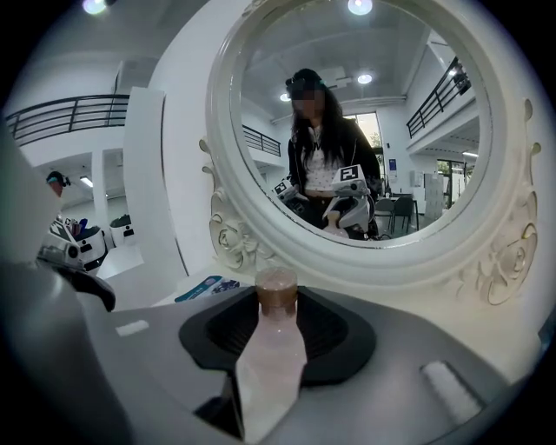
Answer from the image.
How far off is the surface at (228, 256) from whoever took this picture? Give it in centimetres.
It's about 29 centimetres away.
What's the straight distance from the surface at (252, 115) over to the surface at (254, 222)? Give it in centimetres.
I get 511 centimetres.
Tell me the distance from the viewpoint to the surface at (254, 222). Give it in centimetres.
The surface at (254, 222) sits about 21 centimetres away.
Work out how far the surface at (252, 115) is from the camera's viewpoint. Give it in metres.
I'd say 3.73 metres.
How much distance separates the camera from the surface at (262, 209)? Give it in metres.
Estimated at 0.20 metres.
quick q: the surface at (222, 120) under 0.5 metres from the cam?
Yes.
